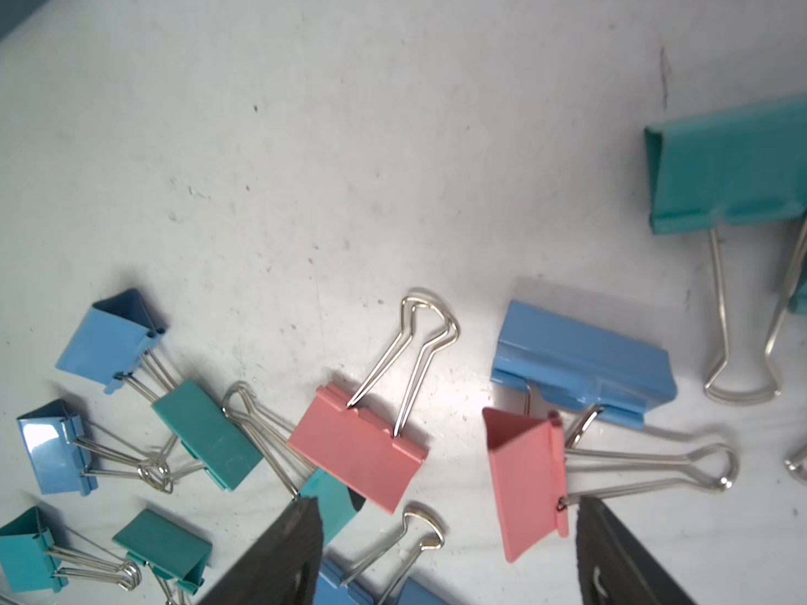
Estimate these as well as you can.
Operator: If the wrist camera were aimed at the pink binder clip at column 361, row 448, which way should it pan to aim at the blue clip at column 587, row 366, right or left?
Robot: Right
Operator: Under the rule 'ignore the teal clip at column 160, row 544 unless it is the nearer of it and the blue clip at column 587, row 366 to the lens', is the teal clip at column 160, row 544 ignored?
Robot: Yes
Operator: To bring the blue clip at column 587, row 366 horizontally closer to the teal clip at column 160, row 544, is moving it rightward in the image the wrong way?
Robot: Yes
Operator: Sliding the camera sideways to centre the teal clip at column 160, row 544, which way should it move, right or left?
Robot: Left
